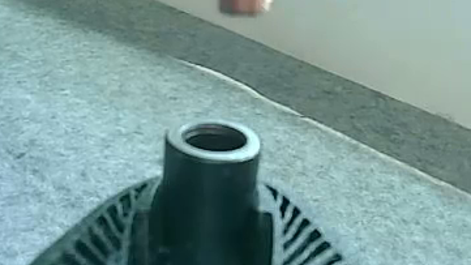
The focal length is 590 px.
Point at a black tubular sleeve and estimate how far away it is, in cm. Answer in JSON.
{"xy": [209, 212], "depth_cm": 11.2}
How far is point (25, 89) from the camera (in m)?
0.46
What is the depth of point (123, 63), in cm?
52.8
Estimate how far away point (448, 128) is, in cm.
48.1
